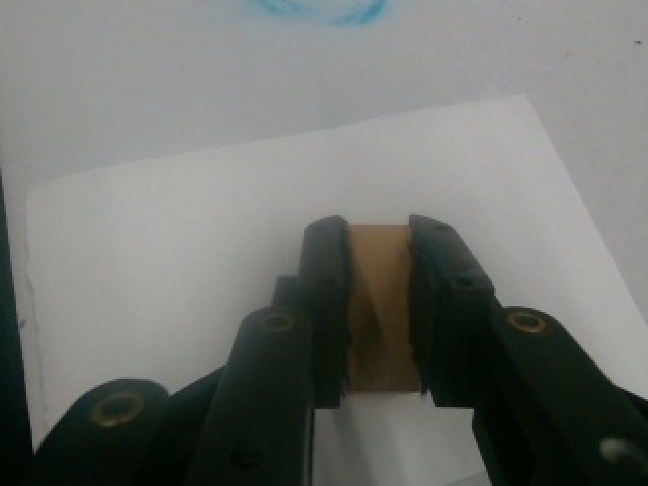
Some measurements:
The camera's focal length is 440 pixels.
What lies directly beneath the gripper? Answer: A sheet of white paper
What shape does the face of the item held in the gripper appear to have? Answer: It looks like an upright rectangle.
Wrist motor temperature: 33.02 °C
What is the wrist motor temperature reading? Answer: 33.02 °C
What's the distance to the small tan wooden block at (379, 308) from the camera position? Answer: Approximately 9.4 centimetres
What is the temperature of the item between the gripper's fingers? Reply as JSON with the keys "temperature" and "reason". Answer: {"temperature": null, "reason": "The photo can't show how warm or cold the item is."}
